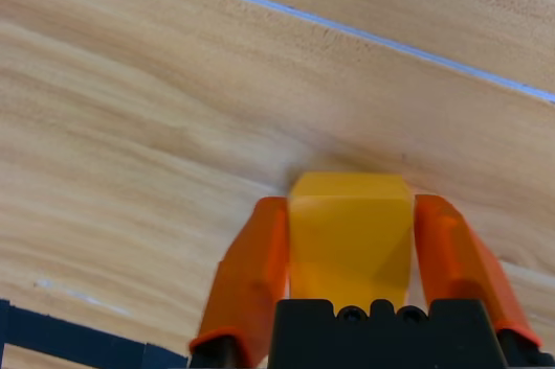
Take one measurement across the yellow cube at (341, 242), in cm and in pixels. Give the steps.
Actual size ≈ 3.9 cm
Opposite edges: (290, 242), (411, 242)
Size in the image = 411 − 290 = 121 px
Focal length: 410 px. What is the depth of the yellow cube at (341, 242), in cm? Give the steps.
Distance from the camera = focal length × actual size / size in the image = 410 × 3.9 / 121 = 13.2 cm
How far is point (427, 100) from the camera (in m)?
0.16
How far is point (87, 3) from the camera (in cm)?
15.2
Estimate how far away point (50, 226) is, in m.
0.17
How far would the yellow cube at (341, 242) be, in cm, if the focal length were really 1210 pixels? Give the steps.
Distance from the camera = focal length × actual size / size in the image = 1210 × 3.9 / 121 = 39.0 cm
